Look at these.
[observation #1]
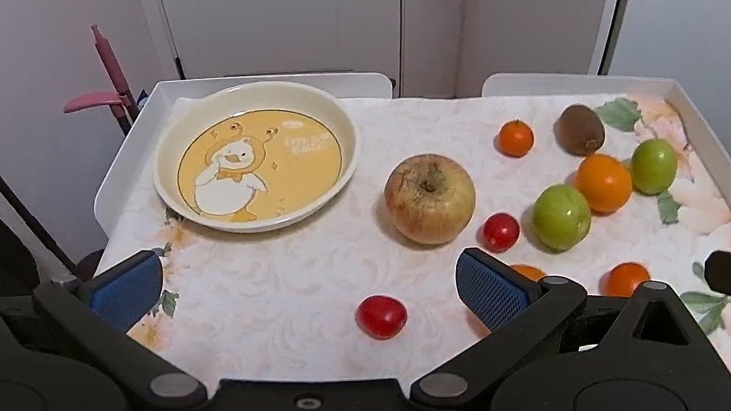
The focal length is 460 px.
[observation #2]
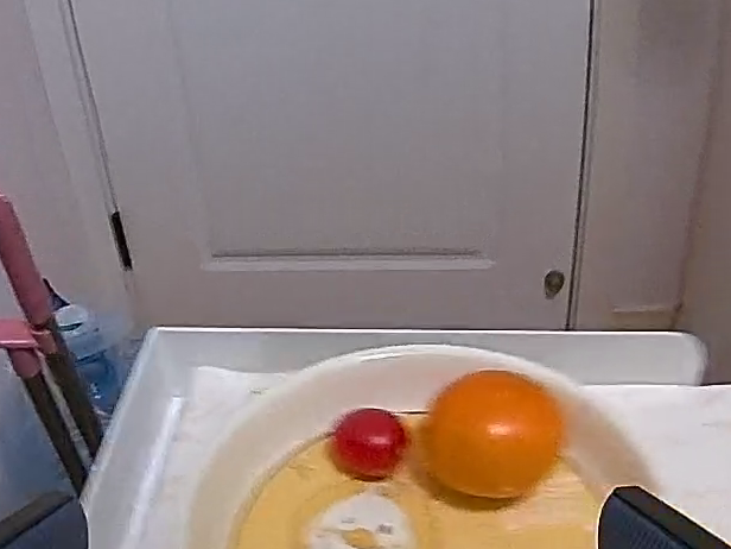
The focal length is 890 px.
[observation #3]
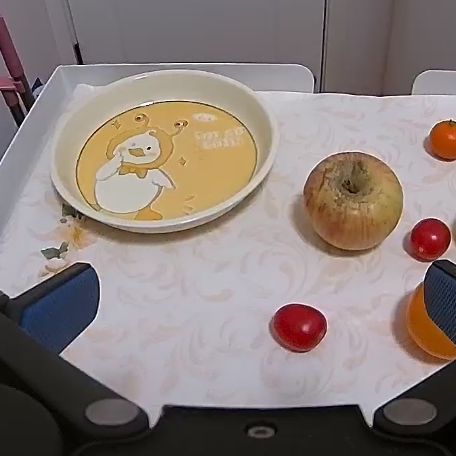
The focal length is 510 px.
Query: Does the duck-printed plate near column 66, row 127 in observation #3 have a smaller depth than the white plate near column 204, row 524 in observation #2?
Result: No.
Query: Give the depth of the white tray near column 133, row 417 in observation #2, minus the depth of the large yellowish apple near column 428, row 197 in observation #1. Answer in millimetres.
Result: 56 mm.
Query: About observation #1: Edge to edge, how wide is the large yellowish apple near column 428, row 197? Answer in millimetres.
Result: 72 mm.
